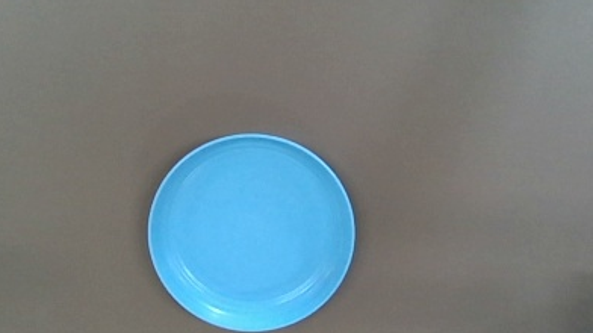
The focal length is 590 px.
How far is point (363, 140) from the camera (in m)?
0.56
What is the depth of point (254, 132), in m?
0.56
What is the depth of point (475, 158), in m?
0.57
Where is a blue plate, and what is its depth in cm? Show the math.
Pixel: (251, 220)
Opposite edges: (149, 233), (354, 233)
Size in pixels = 354 − 149 = 205 px
Physical size ≈ 20.1 cm
Distance = focal length × physical size / size in pixels = 590 × 20.1 / 205 = 57.8 cm
